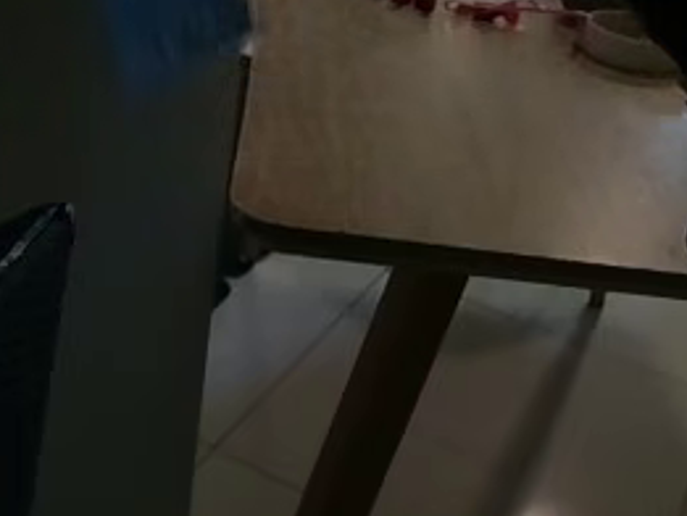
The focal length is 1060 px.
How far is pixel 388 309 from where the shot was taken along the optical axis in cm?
68.4

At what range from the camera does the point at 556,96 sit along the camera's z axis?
76.0 cm

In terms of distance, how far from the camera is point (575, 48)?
0.859 m

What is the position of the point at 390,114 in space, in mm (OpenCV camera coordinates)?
(31, -94, 679)

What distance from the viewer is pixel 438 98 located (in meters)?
0.716

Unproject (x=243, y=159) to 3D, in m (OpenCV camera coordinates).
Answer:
(-0.057, -0.056, 0.589)

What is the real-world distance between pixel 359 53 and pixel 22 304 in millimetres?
689

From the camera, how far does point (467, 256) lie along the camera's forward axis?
0.556 metres

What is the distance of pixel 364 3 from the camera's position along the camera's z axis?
2.836ft

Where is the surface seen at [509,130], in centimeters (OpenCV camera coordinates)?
(11.0, -8.5, 69.3)

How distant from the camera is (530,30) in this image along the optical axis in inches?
34.60

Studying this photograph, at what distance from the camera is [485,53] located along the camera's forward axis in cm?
81.1

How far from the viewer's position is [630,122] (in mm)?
740
